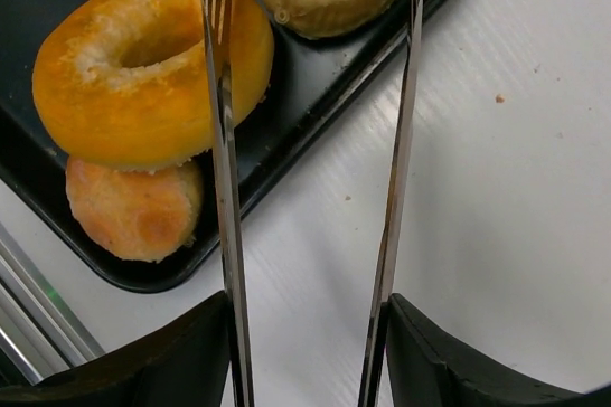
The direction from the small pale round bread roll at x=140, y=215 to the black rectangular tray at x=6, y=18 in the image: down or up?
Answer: Up
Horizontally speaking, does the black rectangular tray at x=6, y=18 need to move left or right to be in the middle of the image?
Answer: Right
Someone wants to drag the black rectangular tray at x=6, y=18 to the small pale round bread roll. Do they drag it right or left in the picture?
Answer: Right
